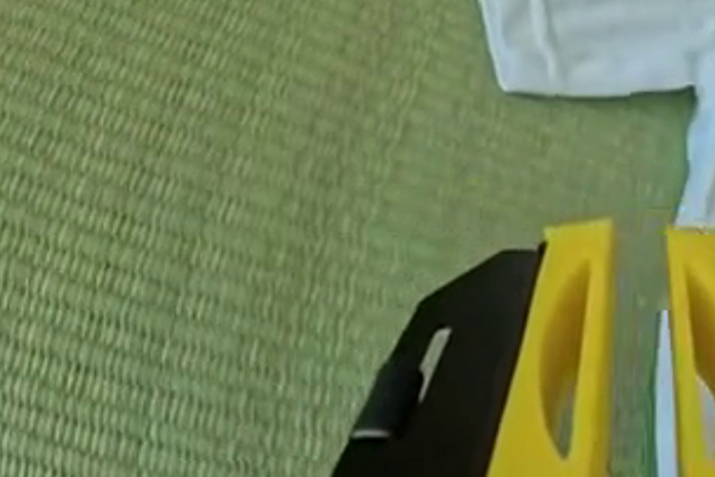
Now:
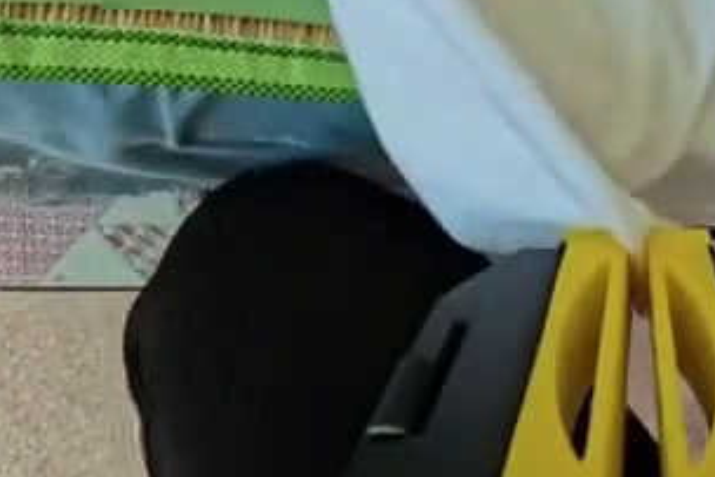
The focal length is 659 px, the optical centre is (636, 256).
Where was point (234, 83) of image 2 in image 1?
out of view
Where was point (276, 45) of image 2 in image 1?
out of view
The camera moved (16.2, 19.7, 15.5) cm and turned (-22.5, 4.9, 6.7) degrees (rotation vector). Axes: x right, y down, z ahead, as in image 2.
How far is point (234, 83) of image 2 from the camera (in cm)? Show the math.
Match in image 1: out of view, so can't triangulate
Estimated depth ≈ 19.0 cm
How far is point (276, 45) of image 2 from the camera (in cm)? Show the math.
Match in image 1: out of view, so can't triangulate
Estimated depth ≈ 19.7 cm
